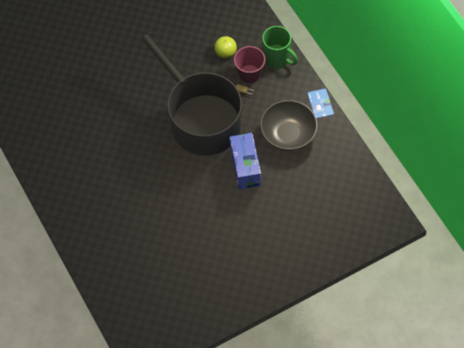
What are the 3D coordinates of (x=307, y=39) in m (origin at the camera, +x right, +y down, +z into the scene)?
(0.266, -0.477, 4.635)

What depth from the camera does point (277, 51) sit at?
3642 millimetres

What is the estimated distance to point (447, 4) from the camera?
353.2cm

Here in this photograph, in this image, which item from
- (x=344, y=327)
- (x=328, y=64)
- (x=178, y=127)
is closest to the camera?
(x=178, y=127)

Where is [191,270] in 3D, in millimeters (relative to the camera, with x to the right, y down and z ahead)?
(-106, 254, 3435)

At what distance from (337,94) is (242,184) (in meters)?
1.105

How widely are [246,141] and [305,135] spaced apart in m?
0.184

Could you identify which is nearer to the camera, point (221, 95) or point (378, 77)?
point (221, 95)

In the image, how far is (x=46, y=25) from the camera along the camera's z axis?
380.1 centimetres

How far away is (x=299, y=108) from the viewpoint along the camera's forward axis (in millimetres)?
3625

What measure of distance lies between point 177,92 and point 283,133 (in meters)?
0.315

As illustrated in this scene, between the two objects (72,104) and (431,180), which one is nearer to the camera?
(72,104)

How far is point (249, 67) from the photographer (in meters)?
3.720

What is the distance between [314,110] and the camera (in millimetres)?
3655

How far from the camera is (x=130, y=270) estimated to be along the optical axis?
3437 millimetres

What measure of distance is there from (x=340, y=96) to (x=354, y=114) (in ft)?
0.277

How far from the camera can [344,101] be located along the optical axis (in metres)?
4.515
